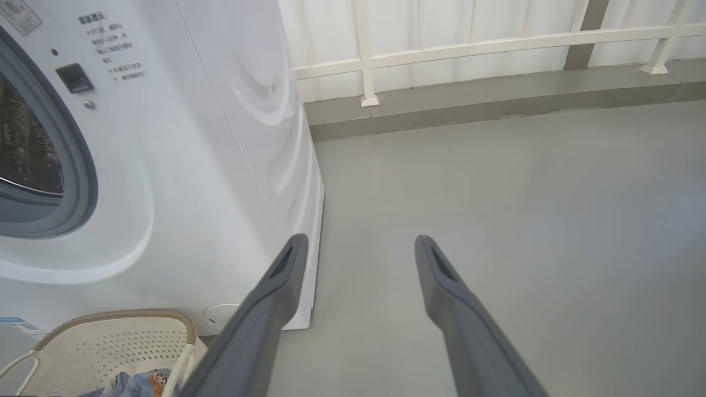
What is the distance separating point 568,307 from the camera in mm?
422

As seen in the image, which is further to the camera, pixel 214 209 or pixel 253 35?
pixel 253 35

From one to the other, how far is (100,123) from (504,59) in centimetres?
121.7

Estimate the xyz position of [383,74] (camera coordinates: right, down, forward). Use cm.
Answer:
(10.8, -47.8, 104.6)

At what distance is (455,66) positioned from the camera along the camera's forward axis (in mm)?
1035

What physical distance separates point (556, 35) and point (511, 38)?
0.473 feet

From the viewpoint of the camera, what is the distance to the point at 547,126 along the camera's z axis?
0.850 meters

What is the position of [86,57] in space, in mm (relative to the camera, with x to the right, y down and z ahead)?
(-194, -102, 181)

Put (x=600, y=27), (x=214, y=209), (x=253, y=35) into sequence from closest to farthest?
(x=214, y=209) < (x=253, y=35) < (x=600, y=27)

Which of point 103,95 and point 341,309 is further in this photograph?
point 341,309

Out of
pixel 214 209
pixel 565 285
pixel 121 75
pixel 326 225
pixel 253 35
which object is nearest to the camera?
pixel 121 75

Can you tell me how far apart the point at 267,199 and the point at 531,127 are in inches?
34.78

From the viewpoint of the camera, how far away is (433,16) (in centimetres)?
85.9

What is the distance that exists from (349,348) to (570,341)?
1.083 ft

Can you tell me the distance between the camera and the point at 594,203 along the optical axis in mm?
580

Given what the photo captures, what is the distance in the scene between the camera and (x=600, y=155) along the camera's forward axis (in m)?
0.705

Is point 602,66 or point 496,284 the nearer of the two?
point 496,284

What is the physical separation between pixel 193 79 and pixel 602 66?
1429mm

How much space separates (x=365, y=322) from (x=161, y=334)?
1.094 feet

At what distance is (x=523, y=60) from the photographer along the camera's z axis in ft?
3.353

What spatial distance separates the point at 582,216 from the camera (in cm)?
55.5

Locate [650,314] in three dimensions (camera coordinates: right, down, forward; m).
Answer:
(0.451, 0.178, 0.389)

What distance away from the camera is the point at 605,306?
1.349 ft
